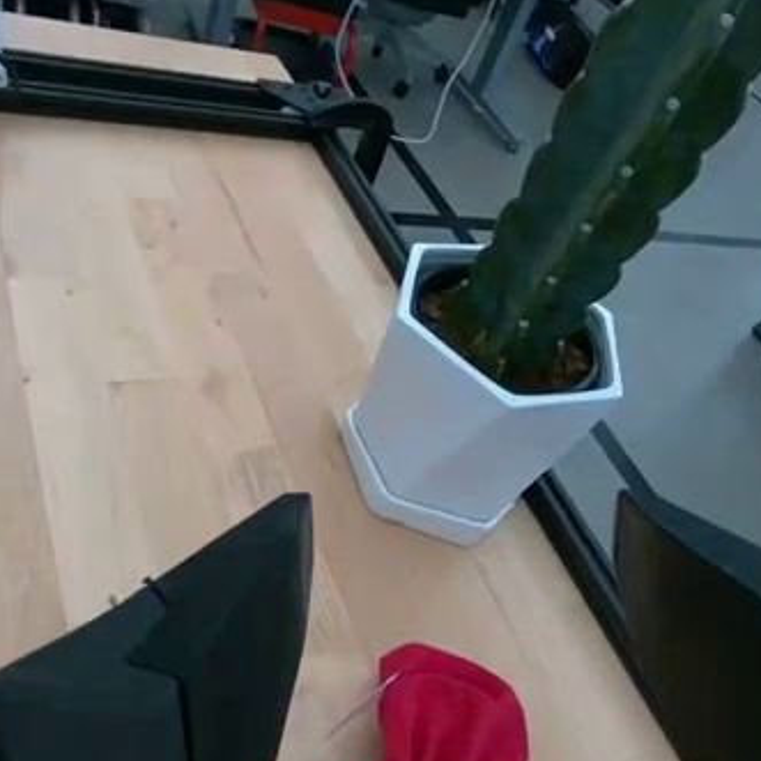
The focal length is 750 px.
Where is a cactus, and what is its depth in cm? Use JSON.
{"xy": [628, 148], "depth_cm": 32.0}
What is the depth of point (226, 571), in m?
0.078
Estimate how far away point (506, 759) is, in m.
0.338
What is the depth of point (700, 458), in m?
2.127
